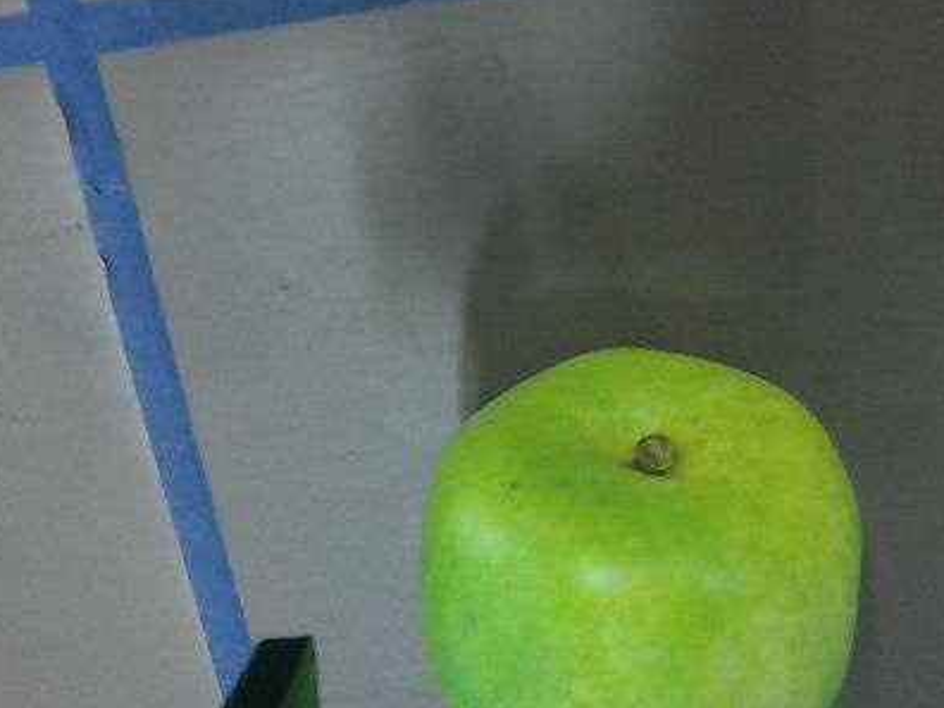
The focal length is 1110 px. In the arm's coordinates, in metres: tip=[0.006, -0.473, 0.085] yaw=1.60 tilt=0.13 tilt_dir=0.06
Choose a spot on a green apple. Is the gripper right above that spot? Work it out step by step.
Green apple: pixel (642, 528)
Going straight down, the gripper lands at: (644, 627)
Error right in the picture ≈ 0.000 m
Error up in the picture ≈ 0.012 m
Picture right, in the arm's axes = (cos(yaw), sin(yaw)) = (cos(1.60), sin(1.60)) = (-0.029, 1.000)
Picture up, in the arm's axes = (-sin(yaw), cos(yaw)) = (-1.000, -0.029)
Move = error right · picture right + error up · picture up = 0.000 · (-0.029, 1.000) + 0.012 · (-1.000, -0.029) = (-0.012, 0.000) m
New position = tip + move = (0.006, -0.473) + (-0.012, 0.000) = (-0.006, -0.473) m
Distance to move = √((-0.012)² + 0.000²) = 0.012 m
Lined up (within 0.02 m)? 0.012 < 0.02, so yes
